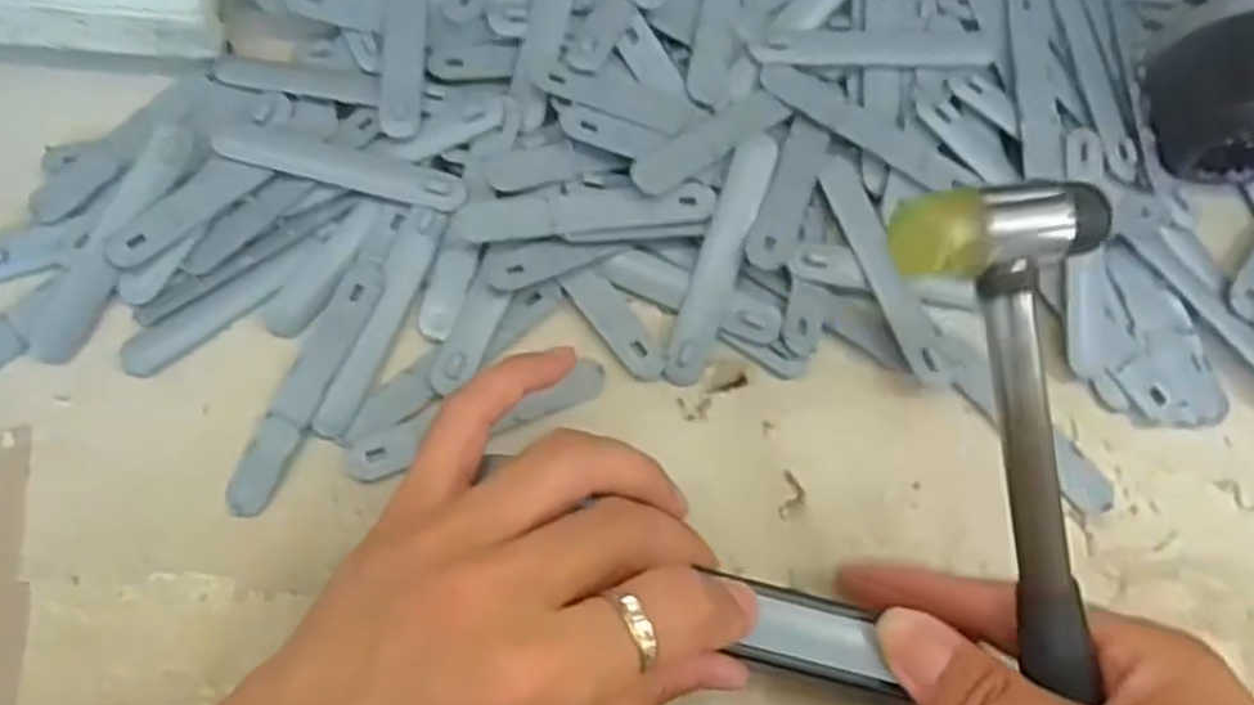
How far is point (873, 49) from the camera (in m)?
0.347
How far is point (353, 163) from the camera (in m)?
0.326
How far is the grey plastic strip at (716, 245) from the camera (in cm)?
32.4
